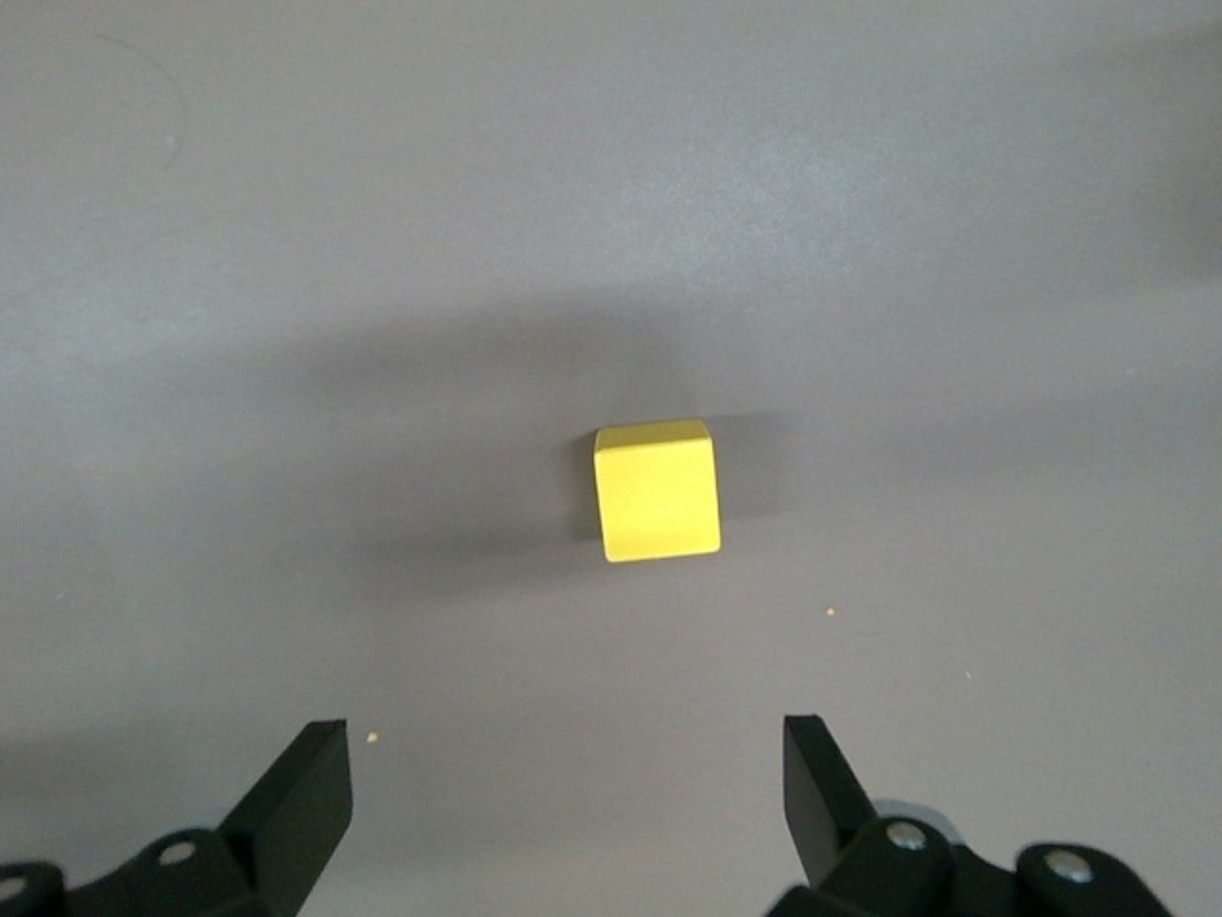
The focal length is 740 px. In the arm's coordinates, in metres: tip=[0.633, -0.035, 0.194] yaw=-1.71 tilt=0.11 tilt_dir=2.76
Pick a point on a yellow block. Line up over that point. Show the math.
Yellow block: pixel (655, 472)
Where the gripper would land: (595, 523)
Gap right in the picture ≈ 0.025 m
Gap up in the picture ≈ 0.022 m
Picture right, in the arm's axes = (cos(yaw), sin(yaw)) = (cos(-1.71), sin(-1.71)) = (-0.139, -0.990)
Picture up, in the arm's axes = (-sin(yaw), cos(yaw)) = (0.990, -0.139)
Move = gap right × picture right + gap up × picture up = 0.025 × (-0.139, -0.990) + 0.022 × (0.990, -0.139) = (0.018, -0.028) m
New position = tip + move = (0.633, -0.035) + (0.018, -0.028) = (0.651, -0.063) m
Length of the move = √(0.018² + (-0.028)²) = 0.033 m
Lined up to begin with (within 0.02 m)? 0.033 ≥ 0.02, so no
